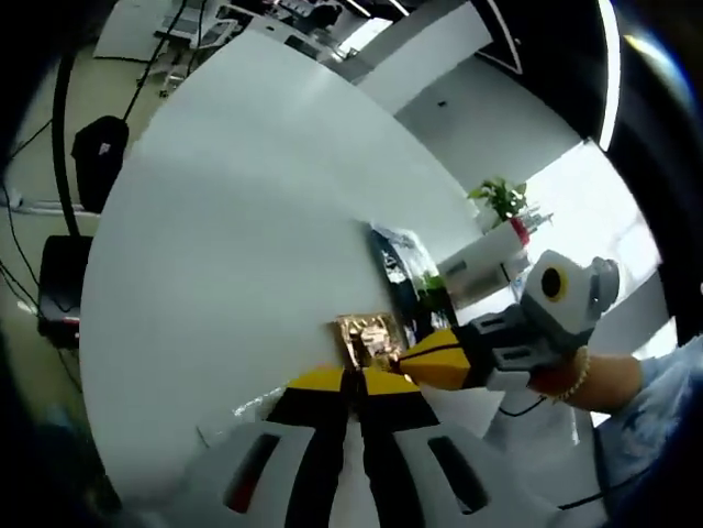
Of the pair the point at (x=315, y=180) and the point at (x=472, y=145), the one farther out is the point at (x=472, y=145).
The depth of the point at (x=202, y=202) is 0.110m.
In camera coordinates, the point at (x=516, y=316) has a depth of 0.169m.
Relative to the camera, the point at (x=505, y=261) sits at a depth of 0.240m.
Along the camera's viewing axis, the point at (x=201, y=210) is 0.108m out.
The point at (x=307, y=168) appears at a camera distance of 0.202m.
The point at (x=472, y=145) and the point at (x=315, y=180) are 3.085m apart.
